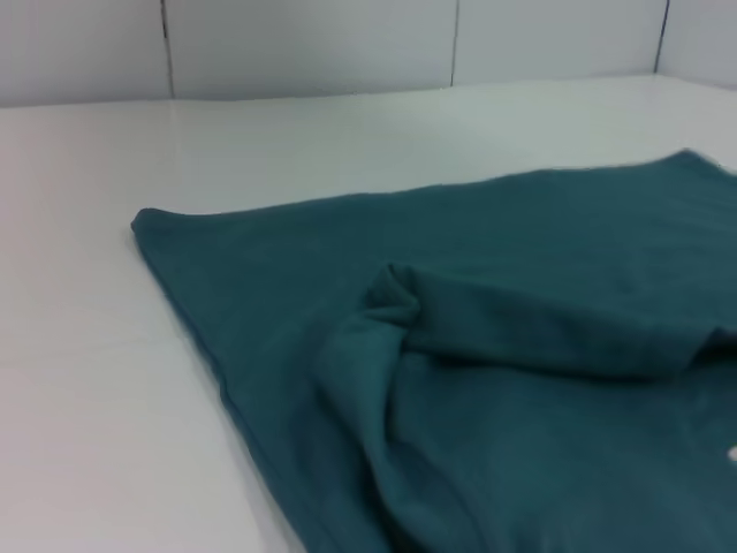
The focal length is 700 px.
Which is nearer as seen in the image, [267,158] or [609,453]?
[609,453]

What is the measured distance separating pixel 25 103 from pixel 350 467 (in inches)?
28.40

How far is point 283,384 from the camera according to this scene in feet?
1.08

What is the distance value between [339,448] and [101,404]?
11.2 cm

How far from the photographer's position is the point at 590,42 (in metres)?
1.08

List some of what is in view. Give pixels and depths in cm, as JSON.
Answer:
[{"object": "blue shirt", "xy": [484, 347], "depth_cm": 34.9}]

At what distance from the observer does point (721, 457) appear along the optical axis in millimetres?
290

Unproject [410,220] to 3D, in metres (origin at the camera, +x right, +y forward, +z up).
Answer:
(0.037, 0.530, 0.046)

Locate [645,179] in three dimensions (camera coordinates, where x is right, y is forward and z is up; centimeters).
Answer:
(25.4, 63.2, 9.2)

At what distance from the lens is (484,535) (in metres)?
0.25

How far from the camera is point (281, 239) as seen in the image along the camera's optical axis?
491 mm

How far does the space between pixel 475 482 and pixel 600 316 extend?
12.0 centimetres

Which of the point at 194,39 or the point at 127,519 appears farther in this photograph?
the point at 194,39

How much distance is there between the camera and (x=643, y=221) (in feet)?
1.76

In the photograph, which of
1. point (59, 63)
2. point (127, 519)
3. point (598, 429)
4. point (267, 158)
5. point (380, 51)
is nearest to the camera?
point (127, 519)

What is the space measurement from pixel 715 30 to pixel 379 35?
1.690 ft

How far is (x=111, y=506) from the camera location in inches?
10.29

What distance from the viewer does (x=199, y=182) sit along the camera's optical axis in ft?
1.98
